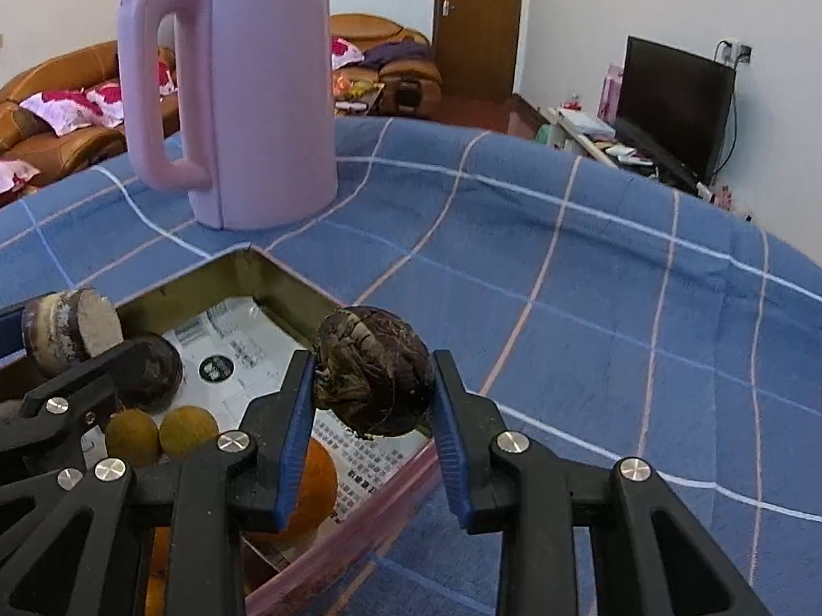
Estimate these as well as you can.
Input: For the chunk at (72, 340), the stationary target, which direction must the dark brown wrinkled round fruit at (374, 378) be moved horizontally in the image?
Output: left
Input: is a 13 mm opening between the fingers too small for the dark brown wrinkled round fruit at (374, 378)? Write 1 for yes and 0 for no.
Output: 1
